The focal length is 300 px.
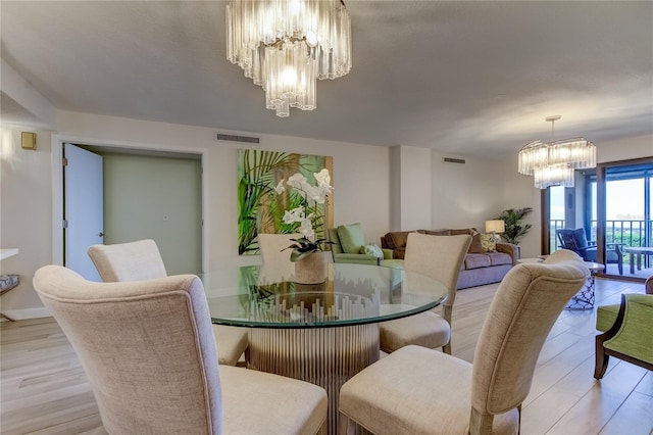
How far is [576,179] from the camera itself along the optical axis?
6684 mm

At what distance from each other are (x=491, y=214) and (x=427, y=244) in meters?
5.71

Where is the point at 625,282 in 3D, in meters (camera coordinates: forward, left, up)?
(5.10, -5.07, -1.10)

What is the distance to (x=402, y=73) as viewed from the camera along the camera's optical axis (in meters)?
2.61

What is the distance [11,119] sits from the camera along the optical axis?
9.98 feet

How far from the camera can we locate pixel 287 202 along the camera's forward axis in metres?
4.64

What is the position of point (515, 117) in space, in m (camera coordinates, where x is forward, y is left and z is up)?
(3.87, -2.43, 1.28)

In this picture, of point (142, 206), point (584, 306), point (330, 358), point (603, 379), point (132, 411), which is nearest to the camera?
point (132, 411)

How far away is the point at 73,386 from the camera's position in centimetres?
208

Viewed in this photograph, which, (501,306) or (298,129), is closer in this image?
(501,306)

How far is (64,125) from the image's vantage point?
351cm

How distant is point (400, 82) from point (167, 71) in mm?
2054

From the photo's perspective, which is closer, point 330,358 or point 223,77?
point 330,358

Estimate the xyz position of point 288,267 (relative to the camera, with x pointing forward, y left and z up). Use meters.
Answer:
(2.55, 0.32, -0.42)

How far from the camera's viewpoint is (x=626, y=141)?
17.2ft

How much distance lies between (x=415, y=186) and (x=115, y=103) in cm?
477

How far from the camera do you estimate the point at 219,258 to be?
4332 mm

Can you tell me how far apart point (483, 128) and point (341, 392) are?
435 cm

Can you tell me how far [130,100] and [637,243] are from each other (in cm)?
891

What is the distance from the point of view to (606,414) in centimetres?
175

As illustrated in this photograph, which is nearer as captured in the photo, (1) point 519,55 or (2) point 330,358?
(2) point 330,358

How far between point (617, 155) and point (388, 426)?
22.3 feet

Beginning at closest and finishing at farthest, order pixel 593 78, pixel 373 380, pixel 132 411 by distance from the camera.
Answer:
pixel 132 411 < pixel 373 380 < pixel 593 78
